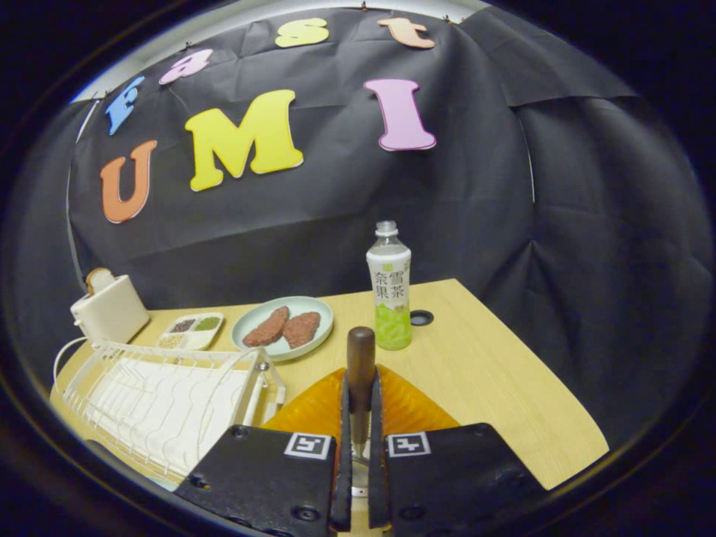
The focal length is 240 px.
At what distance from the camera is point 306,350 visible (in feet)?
1.16

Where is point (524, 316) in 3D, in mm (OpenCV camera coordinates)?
(614, 199, 711)

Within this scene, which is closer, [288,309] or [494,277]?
[288,309]

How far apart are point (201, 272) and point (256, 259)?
198 millimetres

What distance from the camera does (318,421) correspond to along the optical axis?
0.08 m

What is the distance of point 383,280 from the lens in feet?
0.98

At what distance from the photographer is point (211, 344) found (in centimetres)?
39.7

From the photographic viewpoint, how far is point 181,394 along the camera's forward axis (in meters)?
0.24

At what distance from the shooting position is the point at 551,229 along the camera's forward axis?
0.55m

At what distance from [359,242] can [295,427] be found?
572mm

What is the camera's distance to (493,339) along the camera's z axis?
0.33 metres

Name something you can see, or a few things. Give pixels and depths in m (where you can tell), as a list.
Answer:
- capped drink bottle [389,298]: 0.308 m
- pale green plate [283,325]: 0.422 m
- small white divided dish [192,330]: 0.437 m
- cream toaster [109,306]
- table [474,372]: 0.272 m
- spoon [360,372]: 0.107 m

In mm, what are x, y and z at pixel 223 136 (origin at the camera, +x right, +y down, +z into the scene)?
(-377, -426, 490)

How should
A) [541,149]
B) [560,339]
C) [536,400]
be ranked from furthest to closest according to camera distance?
1. [560,339]
2. [541,149]
3. [536,400]

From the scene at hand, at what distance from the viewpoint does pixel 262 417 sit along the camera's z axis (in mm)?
224

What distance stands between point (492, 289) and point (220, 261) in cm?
83.9

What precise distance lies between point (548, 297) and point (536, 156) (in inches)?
20.84

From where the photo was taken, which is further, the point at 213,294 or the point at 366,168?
the point at 213,294
